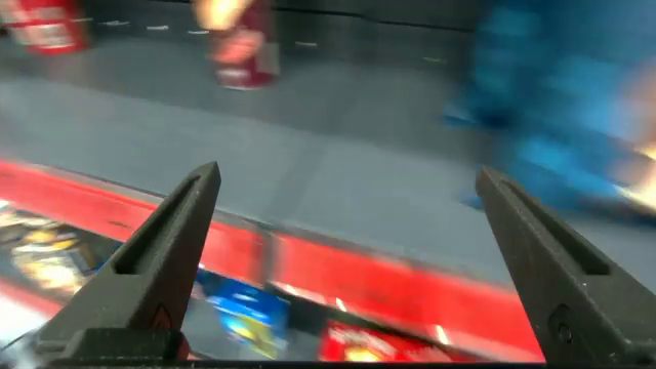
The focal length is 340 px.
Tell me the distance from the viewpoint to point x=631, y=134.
0.195 m

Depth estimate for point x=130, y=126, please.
0.347 m

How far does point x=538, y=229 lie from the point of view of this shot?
0.091 m

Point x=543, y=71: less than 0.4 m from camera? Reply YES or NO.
YES

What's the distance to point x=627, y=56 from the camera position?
0.187 m

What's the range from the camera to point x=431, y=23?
0.406 m

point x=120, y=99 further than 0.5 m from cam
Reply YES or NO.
NO

